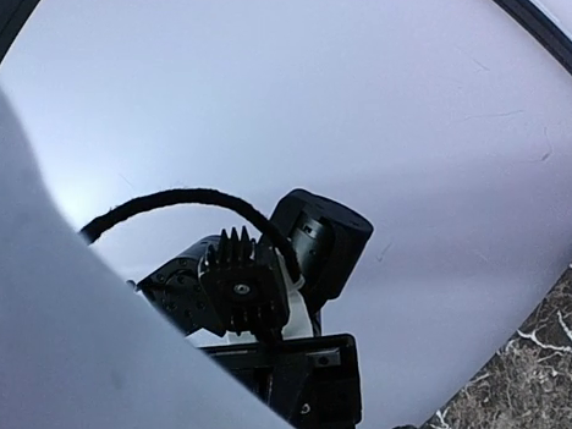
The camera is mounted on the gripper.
the spot at (416, 144) range from camera: 21.9 inches
est. distance the spot at (166, 241) to the spot at (220, 300): 16.9 inches
the spot at (220, 300) depth value: 7.9 inches
